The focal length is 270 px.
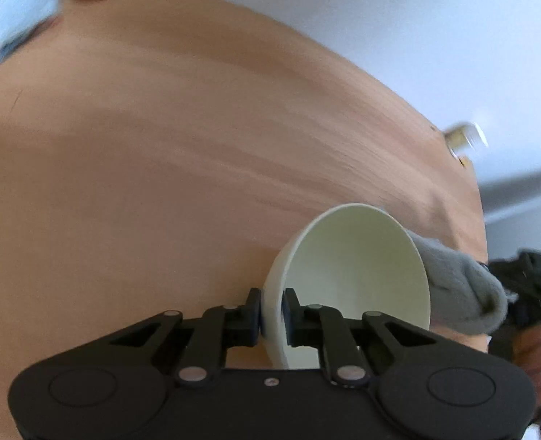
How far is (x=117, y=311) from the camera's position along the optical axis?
5.28 inches

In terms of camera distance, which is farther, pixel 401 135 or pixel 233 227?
pixel 401 135

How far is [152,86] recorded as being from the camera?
185 mm

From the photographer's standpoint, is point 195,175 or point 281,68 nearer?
point 195,175

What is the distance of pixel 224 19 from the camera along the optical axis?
247 mm

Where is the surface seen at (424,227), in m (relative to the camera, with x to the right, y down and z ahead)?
(0.188, 0.008, 0.295)

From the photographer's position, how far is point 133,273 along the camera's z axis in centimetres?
14.6

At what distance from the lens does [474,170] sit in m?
0.486

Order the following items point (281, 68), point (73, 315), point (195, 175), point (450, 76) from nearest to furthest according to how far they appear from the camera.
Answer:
point (73, 315)
point (195, 175)
point (281, 68)
point (450, 76)

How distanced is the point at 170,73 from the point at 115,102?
0.182ft

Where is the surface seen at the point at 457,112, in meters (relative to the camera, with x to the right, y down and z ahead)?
(0.319, -0.187, 0.359)

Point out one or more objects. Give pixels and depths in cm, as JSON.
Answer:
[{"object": "wooden worktop", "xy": [164, 143], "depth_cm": 17.8}, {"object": "white bowl", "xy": [353, 270], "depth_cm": 18.6}]

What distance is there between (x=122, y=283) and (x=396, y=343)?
14.4 centimetres

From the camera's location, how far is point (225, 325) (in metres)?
0.091

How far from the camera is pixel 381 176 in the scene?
0.916 feet

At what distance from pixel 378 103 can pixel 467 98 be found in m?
0.179

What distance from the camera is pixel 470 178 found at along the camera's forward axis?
0.437 m

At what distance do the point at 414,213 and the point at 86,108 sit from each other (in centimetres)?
34.5
